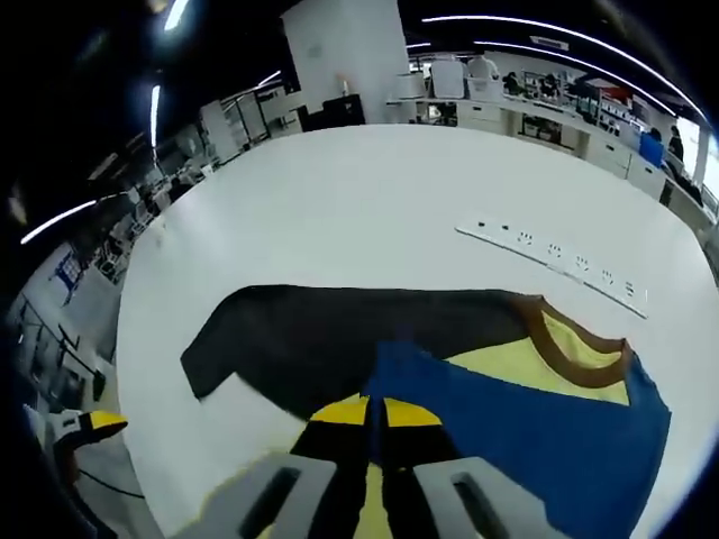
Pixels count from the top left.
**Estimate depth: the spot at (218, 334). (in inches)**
9.5 inches.

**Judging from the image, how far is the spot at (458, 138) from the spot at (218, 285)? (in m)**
It's about 0.711 meters.

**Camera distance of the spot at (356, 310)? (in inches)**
8.9 inches from the camera.

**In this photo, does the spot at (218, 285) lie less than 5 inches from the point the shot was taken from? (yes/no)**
no

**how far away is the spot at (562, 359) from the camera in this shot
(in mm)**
The spot at (562, 359) sits about 145 millimeters away.

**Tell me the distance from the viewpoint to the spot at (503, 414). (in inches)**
Close to 5.2 inches.

